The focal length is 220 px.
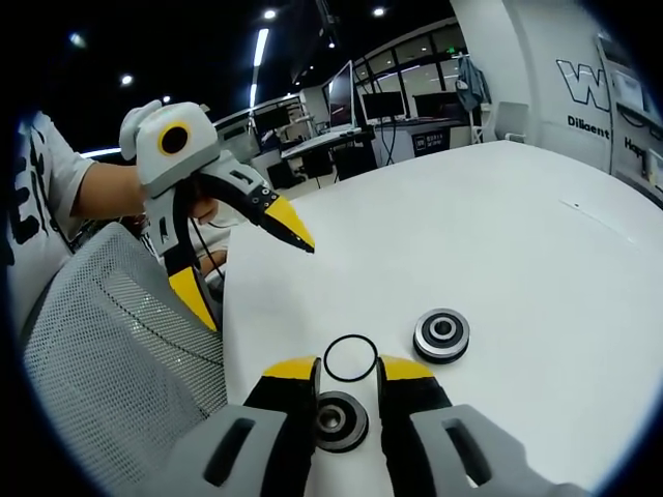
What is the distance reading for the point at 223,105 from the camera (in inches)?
133.01

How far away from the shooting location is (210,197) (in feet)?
0.558

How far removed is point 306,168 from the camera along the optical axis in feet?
11.006

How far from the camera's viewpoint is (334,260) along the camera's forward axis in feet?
0.894

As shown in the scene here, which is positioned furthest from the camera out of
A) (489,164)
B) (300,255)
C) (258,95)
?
(258,95)

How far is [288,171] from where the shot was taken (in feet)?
11.377

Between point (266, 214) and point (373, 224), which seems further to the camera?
point (373, 224)

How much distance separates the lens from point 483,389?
0.340 ft

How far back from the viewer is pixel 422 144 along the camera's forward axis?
1.786 m

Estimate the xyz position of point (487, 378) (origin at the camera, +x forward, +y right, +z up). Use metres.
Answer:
(0.109, 0.102, -0.086)

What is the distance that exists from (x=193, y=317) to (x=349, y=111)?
68.5 cm

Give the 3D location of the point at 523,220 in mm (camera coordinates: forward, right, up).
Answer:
(235, 267, 50)

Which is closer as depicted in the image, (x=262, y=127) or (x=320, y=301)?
(x=320, y=301)

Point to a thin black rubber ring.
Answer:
(351, 358)

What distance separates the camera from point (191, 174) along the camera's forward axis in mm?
148

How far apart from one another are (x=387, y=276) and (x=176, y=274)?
0.192 metres

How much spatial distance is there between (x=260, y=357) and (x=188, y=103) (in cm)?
22.6
